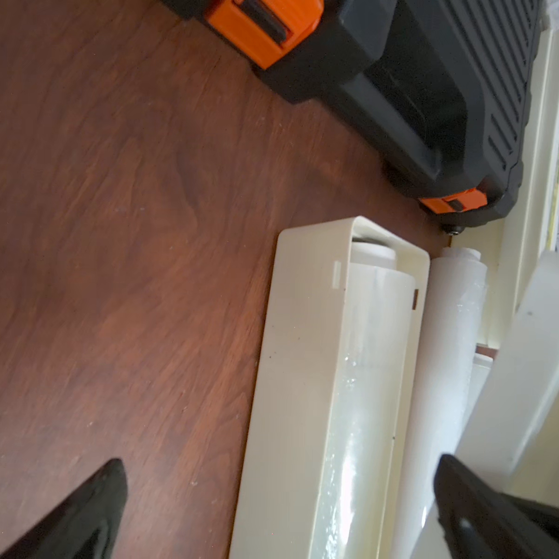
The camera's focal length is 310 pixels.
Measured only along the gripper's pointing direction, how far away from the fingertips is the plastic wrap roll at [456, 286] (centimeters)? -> 21.3 centimetres
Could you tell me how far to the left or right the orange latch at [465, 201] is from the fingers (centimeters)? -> 15.9 centimetres to the right
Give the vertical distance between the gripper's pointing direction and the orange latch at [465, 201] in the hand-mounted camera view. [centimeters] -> 2.6 centimetres up
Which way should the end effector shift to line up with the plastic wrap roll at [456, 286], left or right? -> right
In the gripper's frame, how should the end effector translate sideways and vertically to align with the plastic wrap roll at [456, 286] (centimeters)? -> 17.0 centimetres to the right and 5.2 centimetres down
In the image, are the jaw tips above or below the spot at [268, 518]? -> above
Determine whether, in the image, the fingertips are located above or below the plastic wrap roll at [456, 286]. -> below
